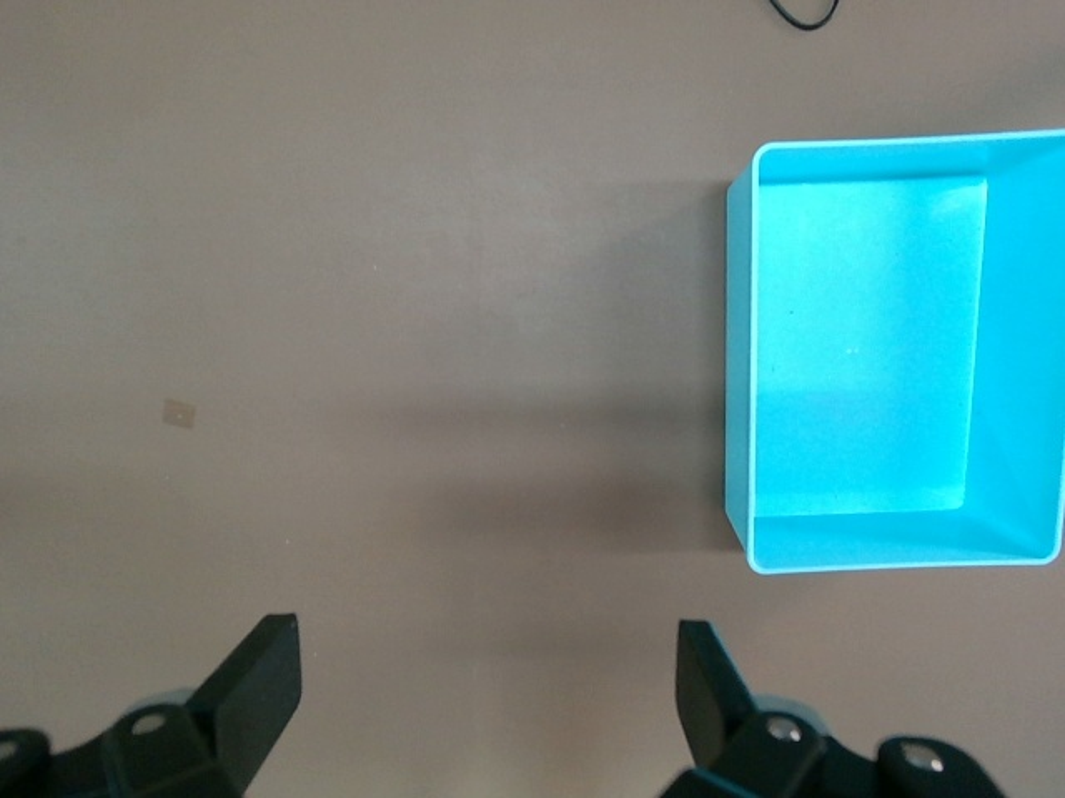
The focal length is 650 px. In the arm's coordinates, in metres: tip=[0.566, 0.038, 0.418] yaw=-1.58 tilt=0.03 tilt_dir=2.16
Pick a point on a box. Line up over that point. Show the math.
Box: at (739, 374)
Spot straight below the gripper: (532, 404)
Gap right in the picture: about 0.167 m
Gap up in the picture: about 0.031 m
Picture right, in the arm's axes = (cos(yaw), sin(yaw)) = (cos(-1.58), sin(-1.58)) = (-0.009, -1.000)
Picture up, in the arm's axes = (-sin(yaw), cos(yaw)) = (1.000, -0.009)
Move = gap right * picture right + gap up * picture up = 0.167 * (-0.009, -1.000) + 0.031 * (1.000, -0.009) = (0.029, -0.167) m
New position = tip + move = (0.566, 0.038) + (0.029, -0.167) = (0.595, -0.129) m
Distance to move = sqrt(0.029^2 + (-0.167)^2) = 0.169 m
Lined up before the move (within 0.02 m)? 0.169 >= 0.02, so no
